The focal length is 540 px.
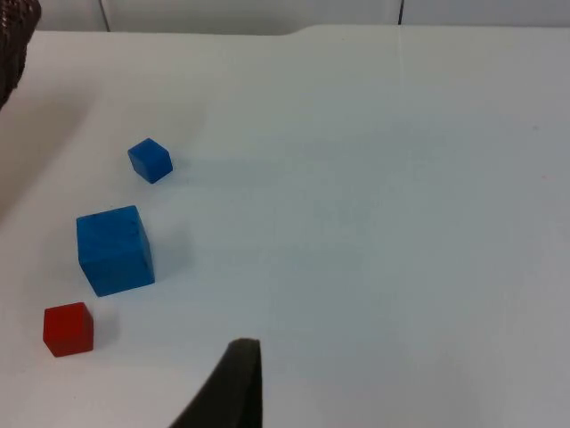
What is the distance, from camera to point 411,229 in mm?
501

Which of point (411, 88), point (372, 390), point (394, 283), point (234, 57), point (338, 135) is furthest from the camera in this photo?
point (234, 57)

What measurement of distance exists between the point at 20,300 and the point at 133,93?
29.2cm

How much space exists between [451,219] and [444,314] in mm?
105

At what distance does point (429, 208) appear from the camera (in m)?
0.517

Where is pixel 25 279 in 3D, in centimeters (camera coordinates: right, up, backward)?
(-22.4, -4.4, -47.4)

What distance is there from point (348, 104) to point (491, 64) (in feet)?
0.629

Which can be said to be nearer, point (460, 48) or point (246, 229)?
point (246, 229)

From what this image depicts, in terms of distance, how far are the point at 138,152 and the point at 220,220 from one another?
0.109 metres

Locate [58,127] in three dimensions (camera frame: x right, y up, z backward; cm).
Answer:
(-25.0, 11.3, -60.8)

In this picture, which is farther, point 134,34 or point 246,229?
point 134,34

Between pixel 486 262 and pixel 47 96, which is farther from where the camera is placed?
pixel 47 96

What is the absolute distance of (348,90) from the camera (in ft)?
2.102

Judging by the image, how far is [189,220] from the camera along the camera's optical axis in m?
0.514

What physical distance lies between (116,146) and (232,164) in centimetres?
12.9

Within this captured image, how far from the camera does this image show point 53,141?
23.31 inches

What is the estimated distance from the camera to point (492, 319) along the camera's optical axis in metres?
0.438

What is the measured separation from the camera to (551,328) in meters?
0.432

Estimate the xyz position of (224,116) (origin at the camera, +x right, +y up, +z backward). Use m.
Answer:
(-0.067, 0.128, -0.614)

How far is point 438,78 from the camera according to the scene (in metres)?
0.651

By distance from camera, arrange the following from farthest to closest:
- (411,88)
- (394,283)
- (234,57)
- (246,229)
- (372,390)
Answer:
1. (234,57)
2. (411,88)
3. (246,229)
4. (394,283)
5. (372,390)

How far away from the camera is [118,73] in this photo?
2.206 feet
